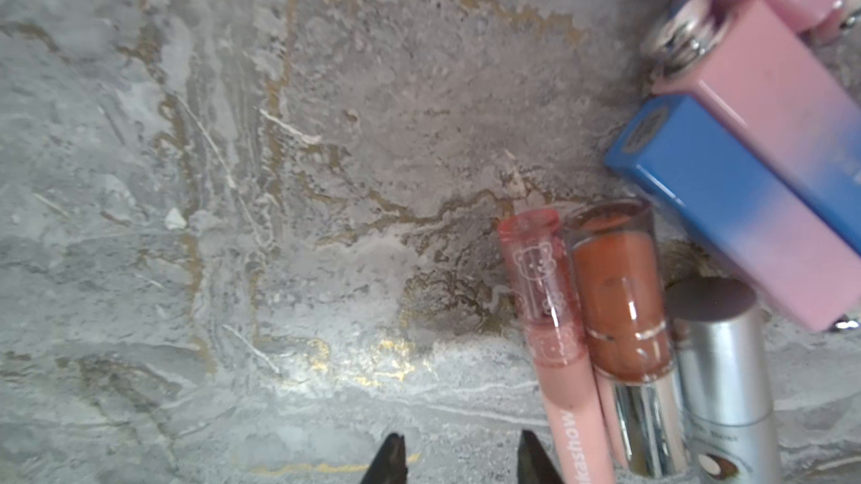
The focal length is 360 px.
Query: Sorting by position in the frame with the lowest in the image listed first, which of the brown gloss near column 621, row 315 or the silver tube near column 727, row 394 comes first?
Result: The silver tube.
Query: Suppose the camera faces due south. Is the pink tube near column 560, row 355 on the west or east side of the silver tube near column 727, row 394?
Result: East.
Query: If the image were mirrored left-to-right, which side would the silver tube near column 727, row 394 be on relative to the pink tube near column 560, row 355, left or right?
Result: Left.
